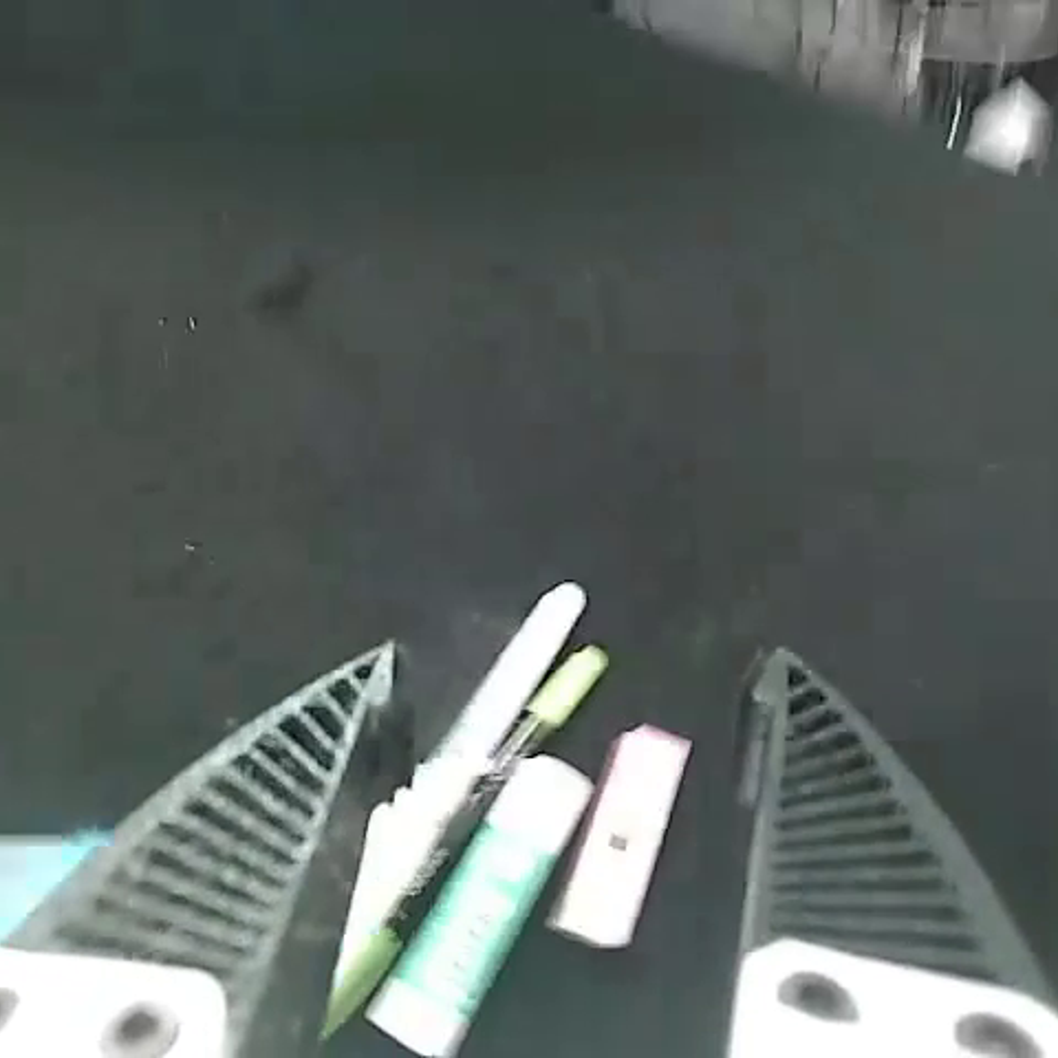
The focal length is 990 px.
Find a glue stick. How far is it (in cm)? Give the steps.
Location: (490, 898)
Edges: (446, 880), (520, 925)
Size in pixels = √((520 − 446)² + (925 − 880)²) = 87 px
Real size ≈ 2.4 cm
Distance = focal length × real size ÷ size in pixels = 990 × 2.4 ÷ 87 = 27.3 cm
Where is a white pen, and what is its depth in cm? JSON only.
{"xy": [512, 673], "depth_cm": 30.3}
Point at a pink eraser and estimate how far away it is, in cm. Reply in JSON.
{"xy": [624, 834], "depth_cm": 29.3}
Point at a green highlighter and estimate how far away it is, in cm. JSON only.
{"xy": [565, 686], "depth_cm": 30.3}
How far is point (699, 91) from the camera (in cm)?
39.5
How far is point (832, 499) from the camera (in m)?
0.339
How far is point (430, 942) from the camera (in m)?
0.273
